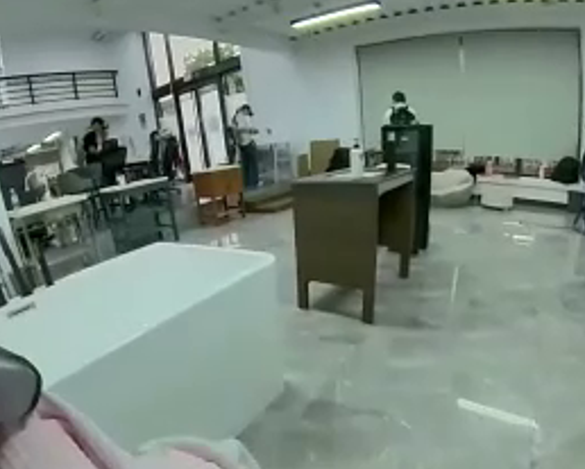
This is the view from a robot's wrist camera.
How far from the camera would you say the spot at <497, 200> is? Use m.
4.497 meters from the camera.
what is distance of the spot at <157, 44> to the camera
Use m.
Roughly 4.980 meters.
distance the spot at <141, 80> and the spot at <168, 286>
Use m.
5.268 meters or so.
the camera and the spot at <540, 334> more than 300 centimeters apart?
No
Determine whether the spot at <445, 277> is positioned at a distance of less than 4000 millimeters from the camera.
Yes
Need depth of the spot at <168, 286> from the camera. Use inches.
About 40.3 inches from the camera.
